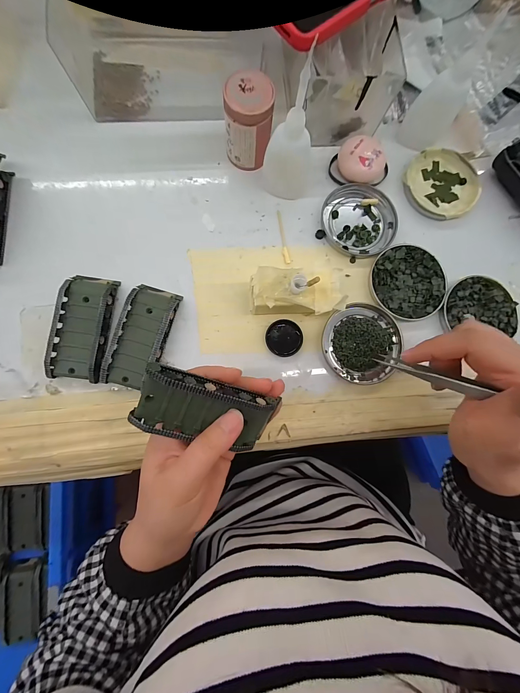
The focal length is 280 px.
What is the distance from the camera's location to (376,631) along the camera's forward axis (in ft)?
0.529

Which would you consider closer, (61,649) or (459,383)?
(459,383)

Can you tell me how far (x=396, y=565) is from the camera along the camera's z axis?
7.54 inches

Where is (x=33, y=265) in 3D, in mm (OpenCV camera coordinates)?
(-222, -80, 272)

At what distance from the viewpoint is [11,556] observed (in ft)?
1.247

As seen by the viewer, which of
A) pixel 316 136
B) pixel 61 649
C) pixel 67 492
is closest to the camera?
pixel 61 649

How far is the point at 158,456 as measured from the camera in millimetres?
194

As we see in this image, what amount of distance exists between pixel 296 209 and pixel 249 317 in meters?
0.129

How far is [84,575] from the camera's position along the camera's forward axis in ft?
0.738

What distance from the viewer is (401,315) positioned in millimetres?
278

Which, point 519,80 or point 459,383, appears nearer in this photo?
point 459,383

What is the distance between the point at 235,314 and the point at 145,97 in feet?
0.836

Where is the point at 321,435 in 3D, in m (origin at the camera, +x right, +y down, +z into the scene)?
(0.059, 0.085, 0.267)

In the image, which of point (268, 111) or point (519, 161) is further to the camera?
point (519, 161)

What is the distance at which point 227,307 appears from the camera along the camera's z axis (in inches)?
10.88

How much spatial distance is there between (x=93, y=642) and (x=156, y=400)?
0.219m

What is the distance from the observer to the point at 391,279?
28.6 cm

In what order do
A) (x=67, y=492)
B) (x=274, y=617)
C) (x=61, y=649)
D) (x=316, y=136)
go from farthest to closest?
(x=67, y=492)
(x=316, y=136)
(x=61, y=649)
(x=274, y=617)

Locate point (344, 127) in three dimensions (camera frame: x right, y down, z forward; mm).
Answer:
(88, -228, 288)

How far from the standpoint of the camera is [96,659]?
8.69 inches

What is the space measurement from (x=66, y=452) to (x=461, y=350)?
319 millimetres

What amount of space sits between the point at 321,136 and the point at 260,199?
0.097 m

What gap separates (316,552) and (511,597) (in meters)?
0.190
